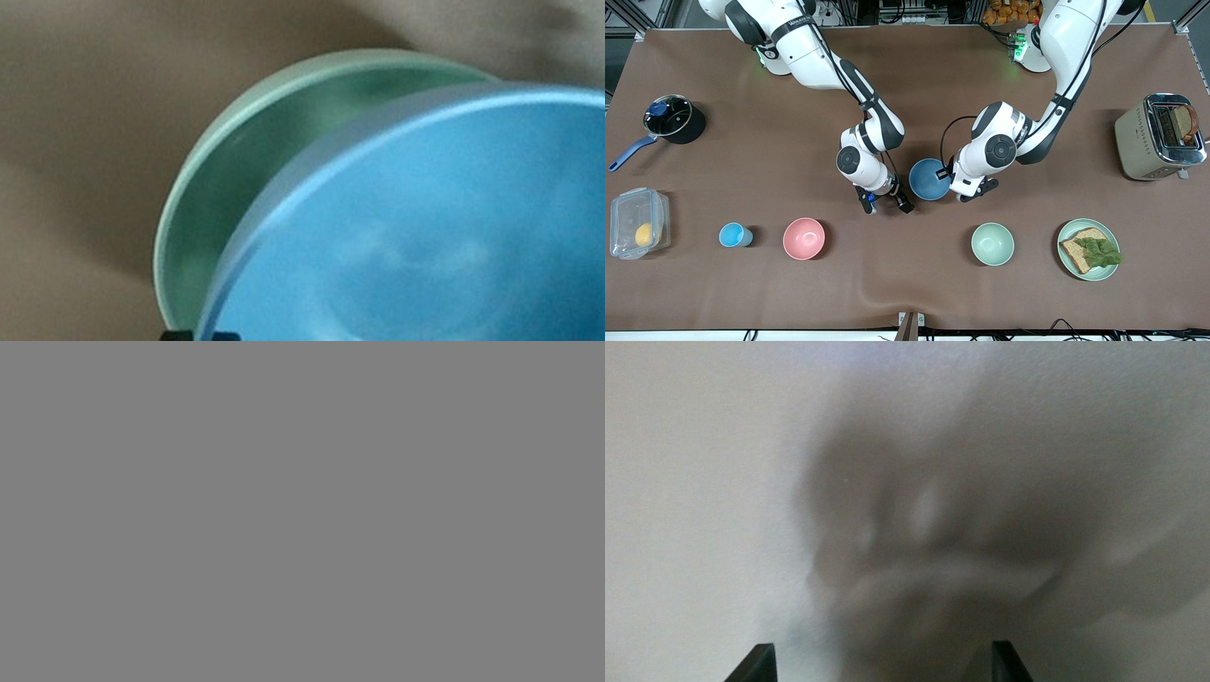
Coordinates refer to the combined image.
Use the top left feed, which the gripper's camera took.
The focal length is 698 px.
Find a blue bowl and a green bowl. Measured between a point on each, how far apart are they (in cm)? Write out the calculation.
Blue bowl: pixel (507, 309), depth ≈ 18.9 cm
Green bowl: pixel (246, 167), depth ≈ 21.5 cm
Gap in the image plane ≈ 8.0 cm
Depth gap = 21.5 - 18.9 = 2.6 cm
Straight-line distance = sqrt(gap in the image plane^2 + depth gap^2) = sqrt(8.0^2 + 2.6^2) = 8.4 cm
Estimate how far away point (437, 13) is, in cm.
23.6
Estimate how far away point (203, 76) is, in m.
0.24
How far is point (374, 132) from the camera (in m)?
0.13
